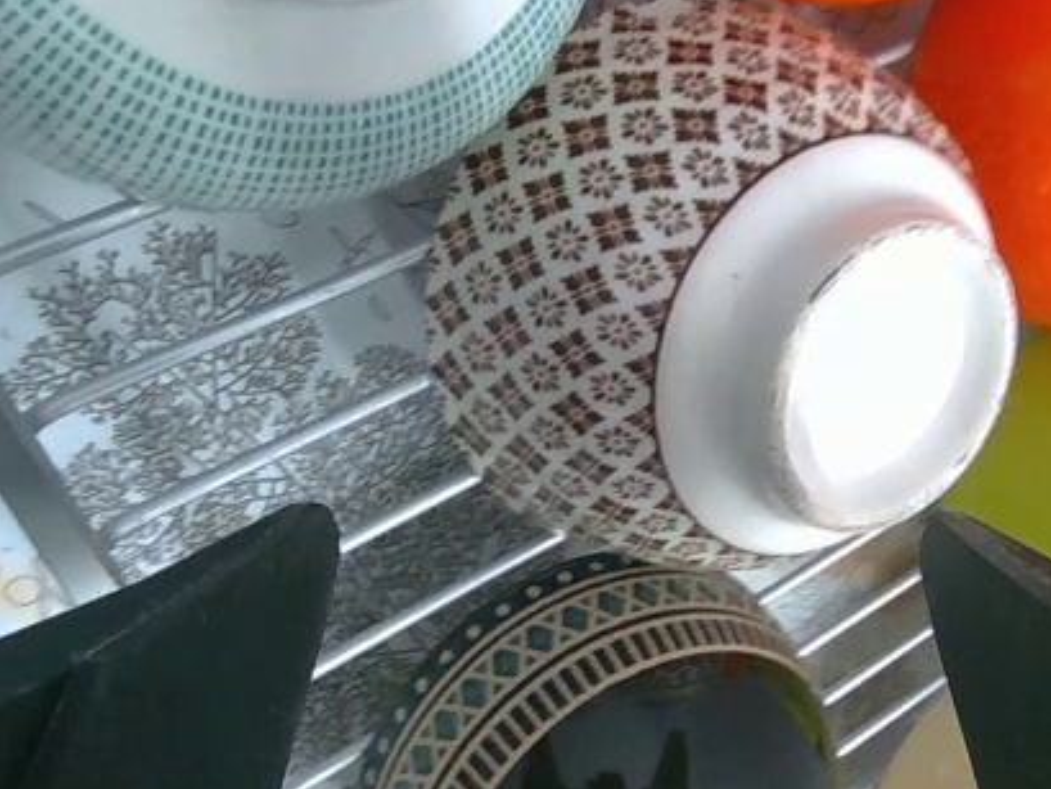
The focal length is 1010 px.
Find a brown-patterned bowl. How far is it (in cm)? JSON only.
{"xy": [707, 327], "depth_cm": 15.1}
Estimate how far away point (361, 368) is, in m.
0.23
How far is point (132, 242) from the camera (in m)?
0.19
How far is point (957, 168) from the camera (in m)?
0.17
